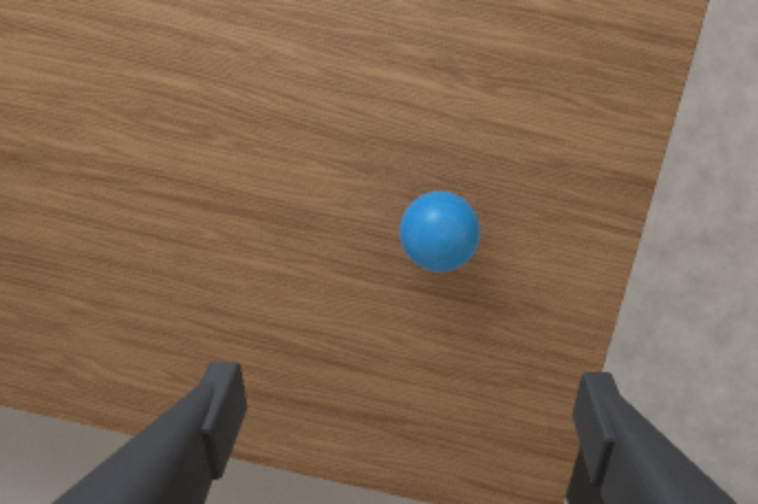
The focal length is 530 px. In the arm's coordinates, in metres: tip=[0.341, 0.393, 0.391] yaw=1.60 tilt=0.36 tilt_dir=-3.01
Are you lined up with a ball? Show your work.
Ball: at (439, 232)
Spot straight below the gripper: (432, 208)
Gap right in the picture ≈ 0.006 m
Gap up in the picture ≈ -0.017 m
Picture right, in the arm's axes = (cos(yaw), sin(yaw)) = (cos(1.60), sin(1.60)) = (-0.029, 1.000)
Picture up, in the arm's axes = (-sin(yaw), cos(yaw)) = (-1.000, -0.029)
Move = gap right * picture right + gap up * picture up = 0.006 * (-0.029, 1.000) + (-0.017) * (-1.000, -0.029) = (0.017, 0.006) m
Target = tip + move = (0.341, 0.393) + (0.017, 0.006) = (0.358, 0.399) m
Distance to move = sqrt(0.017^2 + 0.006^2) = 0.018 m
Lined up (within 0.02 m)? 0.018 < 0.02, so yes
